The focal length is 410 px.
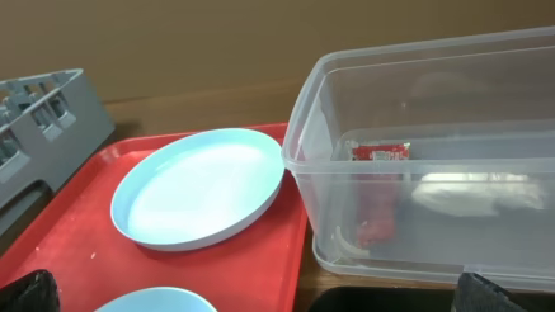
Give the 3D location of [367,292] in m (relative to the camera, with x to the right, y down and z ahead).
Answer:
(0.052, 0.079, 0.246)

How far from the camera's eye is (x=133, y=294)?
261 millimetres

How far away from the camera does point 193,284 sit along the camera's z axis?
329 millimetres

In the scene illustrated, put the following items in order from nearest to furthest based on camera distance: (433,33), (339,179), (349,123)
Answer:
(339,179) → (349,123) → (433,33)

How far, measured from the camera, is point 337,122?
0.411 metres

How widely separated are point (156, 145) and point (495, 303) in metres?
0.488

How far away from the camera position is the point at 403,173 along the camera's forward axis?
238 mm

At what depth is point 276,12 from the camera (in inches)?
22.39

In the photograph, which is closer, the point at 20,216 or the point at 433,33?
the point at 20,216

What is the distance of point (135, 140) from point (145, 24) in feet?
0.651

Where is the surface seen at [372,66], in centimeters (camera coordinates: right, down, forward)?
(8.7, -8.2, 38.0)

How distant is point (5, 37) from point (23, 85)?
0.142 m

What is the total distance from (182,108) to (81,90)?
14.4cm

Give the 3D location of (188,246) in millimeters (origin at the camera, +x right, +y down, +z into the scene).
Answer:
(-76, 77, 349)

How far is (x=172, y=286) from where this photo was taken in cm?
33.2

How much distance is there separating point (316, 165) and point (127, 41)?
1.633 feet

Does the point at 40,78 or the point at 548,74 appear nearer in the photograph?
the point at 548,74

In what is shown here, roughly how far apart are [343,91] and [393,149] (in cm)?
7.4

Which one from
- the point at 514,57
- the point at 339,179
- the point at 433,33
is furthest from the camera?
the point at 433,33

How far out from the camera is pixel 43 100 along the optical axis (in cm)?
49.1

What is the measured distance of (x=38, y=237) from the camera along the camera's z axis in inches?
16.49

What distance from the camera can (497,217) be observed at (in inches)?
9.65

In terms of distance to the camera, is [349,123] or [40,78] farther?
[40,78]
